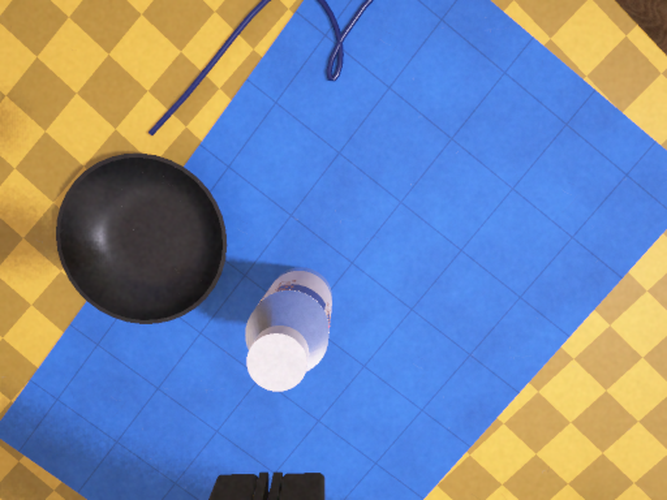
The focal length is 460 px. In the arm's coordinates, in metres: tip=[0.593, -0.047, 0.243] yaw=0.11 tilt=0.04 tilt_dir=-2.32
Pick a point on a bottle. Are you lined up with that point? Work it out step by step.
Bottle: at (289, 330)
Where the gripper would land: (313, 317)
Gap right in the picture ≈ -0.010 m
Gap up in the picture ≈ 0.001 m
Picture right, in the arm's axes = (cos(yaw), sin(yaw)) = (cos(0.11), sin(0.11)) = (0.994, 0.110)
Picture up, in the arm's axes = (-sin(yaw), cos(yaw)) = (-0.110, 0.994)
Move = gap right * picture right + gap up * picture up = -0.010 * (0.994, 0.110) + 0.001 * (-0.110, 0.994) = (-0.010, 0.000) m
Goal = tip + move = (0.593, -0.047) + (-0.010, 0.000) = (0.583, -0.047) m
Length of the move = sqrt((-0.010)^2 + 0.000^2) = 0.010 m
Lined up (within 0.02 m)? 0.010 < 0.02, so yes
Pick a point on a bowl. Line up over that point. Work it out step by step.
Bowl: at (141, 238)
Where the gripper would land: (313, 317)
Gap right in the picture ≈ -0.136 m
Gap up in the picture ≈ 0.034 m
Picture right, in the arm's axes = (cos(yaw), sin(yaw)) = (cos(0.11), sin(0.11)) = (0.994, 0.110)
Picture up, in the arm's axes = (-sin(yaw), cos(yaw)) = (-0.110, 0.994)
Move = gap right * picture right + gap up * picture up = -0.136 * (0.994, 0.110) + 0.034 * (-0.110, 0.994) = (-0.139, 0.019) m
Goal = tip + move = (0.593, -0.047) + (-0.139, 0.019) = (0.454, -0.028) m
Length of the move = sqrt((-0.139)^2 + 0.019^2) = 0.140 m
Lined up before moving (within 0.02 m)? 0.140 >= 0.02, so no
